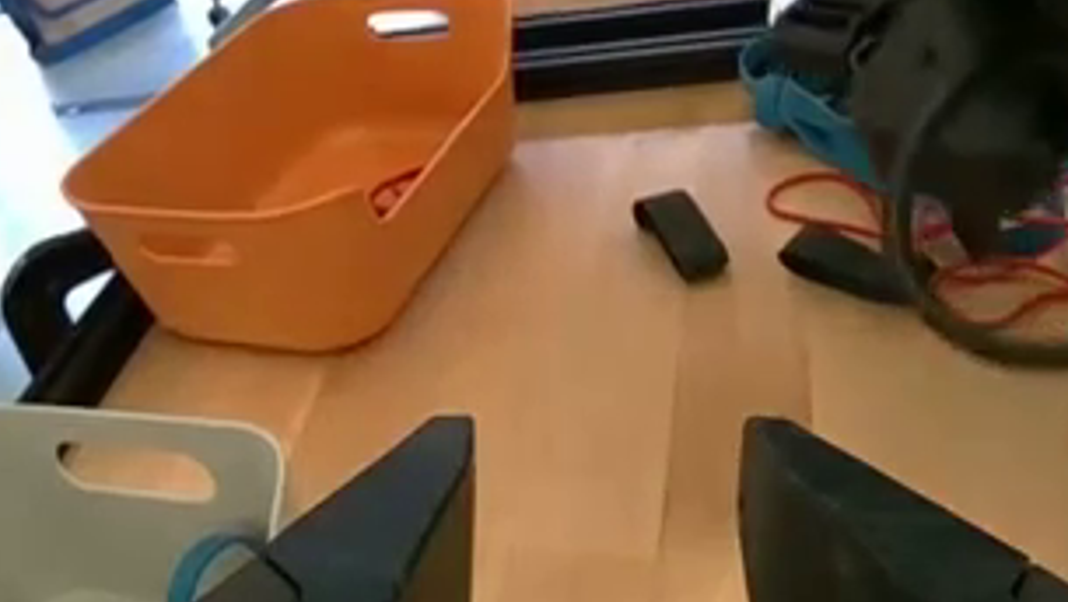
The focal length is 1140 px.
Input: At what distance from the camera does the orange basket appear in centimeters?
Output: 59.5
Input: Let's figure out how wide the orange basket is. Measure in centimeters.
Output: 21.3
